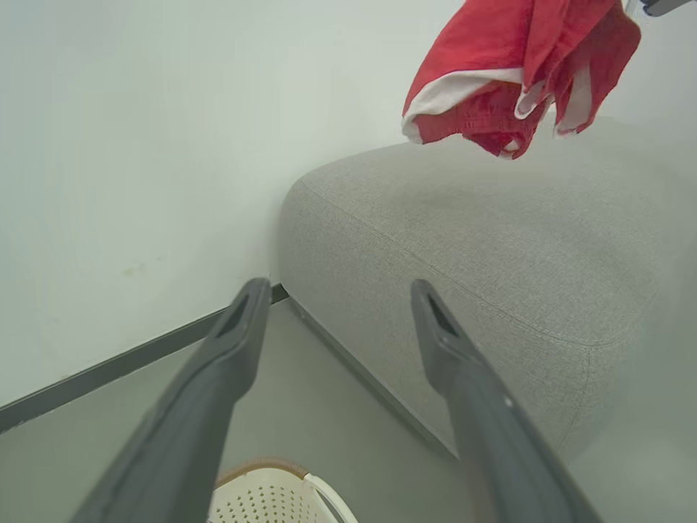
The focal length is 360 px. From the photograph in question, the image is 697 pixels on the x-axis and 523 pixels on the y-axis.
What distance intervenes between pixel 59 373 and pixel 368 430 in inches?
20.95

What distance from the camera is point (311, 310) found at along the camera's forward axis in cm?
63.5

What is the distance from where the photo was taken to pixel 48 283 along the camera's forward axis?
19.26 inches

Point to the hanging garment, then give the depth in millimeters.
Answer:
[510, 66], 322 millimeters

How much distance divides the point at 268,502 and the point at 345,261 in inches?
13.00

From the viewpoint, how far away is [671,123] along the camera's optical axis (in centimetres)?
101.9

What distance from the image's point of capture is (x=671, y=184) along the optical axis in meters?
0.643

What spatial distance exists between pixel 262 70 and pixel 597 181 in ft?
1.905

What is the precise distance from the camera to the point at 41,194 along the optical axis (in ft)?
1.436

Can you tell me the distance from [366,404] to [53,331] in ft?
1.738

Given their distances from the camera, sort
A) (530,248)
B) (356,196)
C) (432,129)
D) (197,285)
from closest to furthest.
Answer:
(432,129), (530,248), (356,196), (197,285)

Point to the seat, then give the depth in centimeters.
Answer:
(488,240), 45.4 centimeters

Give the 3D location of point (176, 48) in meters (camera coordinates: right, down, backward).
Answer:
(-0.228, -0.283, -0.466)

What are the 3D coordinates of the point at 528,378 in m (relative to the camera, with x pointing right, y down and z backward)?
(0.188, 0.123, -0.367)

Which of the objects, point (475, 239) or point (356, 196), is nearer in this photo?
point (475, 239)

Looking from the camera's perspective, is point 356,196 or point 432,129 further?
point 356,196

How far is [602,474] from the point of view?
0.546 meters

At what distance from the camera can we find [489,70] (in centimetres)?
32.1

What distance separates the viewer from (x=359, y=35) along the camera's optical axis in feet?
2.098
